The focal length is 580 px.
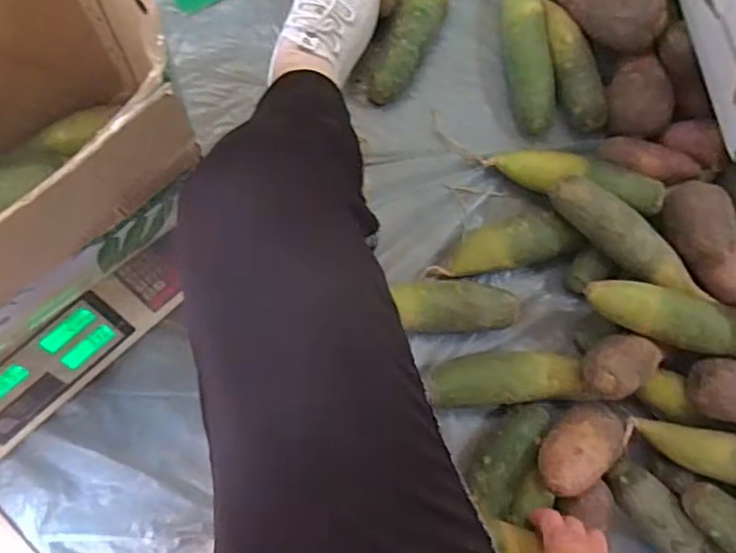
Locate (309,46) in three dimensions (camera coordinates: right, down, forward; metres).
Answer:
(-0.061, -0.239, 0.603)

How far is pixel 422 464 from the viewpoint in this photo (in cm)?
34.1

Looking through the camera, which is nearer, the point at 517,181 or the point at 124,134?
the point at 124,134

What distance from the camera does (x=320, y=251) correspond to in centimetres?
32.0

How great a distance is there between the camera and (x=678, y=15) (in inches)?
28.44

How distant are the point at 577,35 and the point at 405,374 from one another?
58.2 cm

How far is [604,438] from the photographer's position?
63.7 centimetres

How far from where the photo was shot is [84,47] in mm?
444

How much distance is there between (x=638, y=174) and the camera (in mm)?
691

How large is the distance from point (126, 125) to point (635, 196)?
1.908 feet

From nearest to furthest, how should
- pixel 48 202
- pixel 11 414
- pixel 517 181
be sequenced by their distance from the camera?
pixel 48 202
pixel 11 414
pixel 517 181

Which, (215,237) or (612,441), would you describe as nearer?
(215,237)

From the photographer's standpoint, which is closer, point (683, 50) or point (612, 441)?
point (612, 441)

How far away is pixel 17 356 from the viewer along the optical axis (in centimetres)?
56.5

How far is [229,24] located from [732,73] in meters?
0.574

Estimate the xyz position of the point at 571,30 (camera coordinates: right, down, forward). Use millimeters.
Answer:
(252, -307, 738)

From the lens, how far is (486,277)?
73.5 cm

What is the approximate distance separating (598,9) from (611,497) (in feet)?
1.849

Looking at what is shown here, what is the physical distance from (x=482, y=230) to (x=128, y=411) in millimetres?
463

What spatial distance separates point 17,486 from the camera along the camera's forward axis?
2.031 ft

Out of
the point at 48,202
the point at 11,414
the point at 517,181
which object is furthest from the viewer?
the point at 517,181

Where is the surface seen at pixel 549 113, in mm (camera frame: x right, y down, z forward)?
(225, -203, 738)

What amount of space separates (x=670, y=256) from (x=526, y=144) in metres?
0.227
